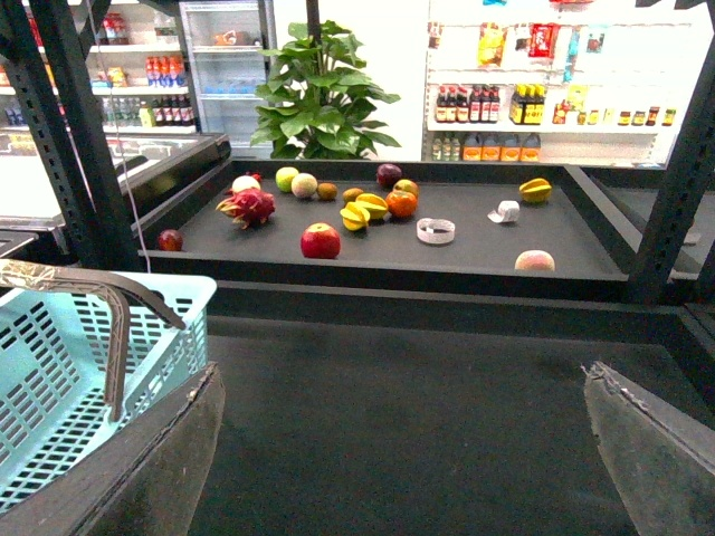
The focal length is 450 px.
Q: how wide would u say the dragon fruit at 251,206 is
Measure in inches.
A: 4.6 inches
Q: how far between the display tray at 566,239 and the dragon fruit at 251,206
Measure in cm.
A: 84.1 centimetres
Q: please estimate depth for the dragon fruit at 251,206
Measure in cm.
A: 120.9 centimetres
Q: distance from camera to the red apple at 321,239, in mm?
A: 1034 millimetres
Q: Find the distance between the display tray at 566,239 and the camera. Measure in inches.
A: 45.5 inches
